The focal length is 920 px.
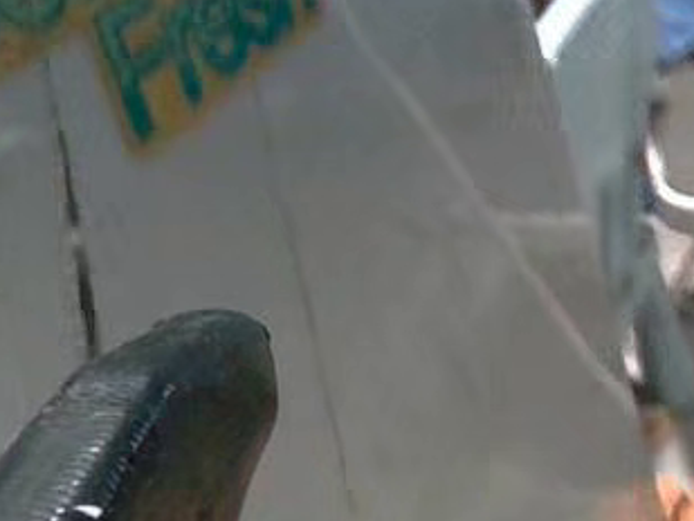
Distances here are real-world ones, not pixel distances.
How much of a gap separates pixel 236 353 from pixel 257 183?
9.52 inches

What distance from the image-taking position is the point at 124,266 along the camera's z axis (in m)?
0.277

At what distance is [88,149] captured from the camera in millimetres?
269

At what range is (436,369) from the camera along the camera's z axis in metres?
0.438

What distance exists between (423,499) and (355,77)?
0.628ft

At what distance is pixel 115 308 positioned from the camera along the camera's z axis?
0.273m

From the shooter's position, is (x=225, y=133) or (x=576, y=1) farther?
(x=576, y=1)

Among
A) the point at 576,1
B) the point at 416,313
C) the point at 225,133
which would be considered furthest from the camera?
the point at 576,1

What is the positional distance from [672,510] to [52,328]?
73.5cm

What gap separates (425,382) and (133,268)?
7.27 inches

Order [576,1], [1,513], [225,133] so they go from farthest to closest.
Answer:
[576,1]
[225,133]
[1,513]

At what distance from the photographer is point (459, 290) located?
464 mm

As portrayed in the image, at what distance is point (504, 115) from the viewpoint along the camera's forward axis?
0.532 metres

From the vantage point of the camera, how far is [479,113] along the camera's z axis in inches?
19.69

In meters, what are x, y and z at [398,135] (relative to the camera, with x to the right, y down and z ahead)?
(0.024, -0.057, 0.421)

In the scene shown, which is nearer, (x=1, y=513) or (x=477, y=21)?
(x=1, y=513)

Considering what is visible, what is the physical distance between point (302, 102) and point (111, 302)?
0.399 feet

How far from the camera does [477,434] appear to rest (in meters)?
0.471

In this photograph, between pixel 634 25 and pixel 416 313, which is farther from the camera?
pixel 634 25

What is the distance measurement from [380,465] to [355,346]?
5.5 cm

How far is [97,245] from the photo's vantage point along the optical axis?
0.269 m

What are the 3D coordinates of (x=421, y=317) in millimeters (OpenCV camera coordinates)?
(35, 27, 428)

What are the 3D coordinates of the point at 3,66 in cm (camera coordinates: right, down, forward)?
(-8.5, -4.8, 24.9)
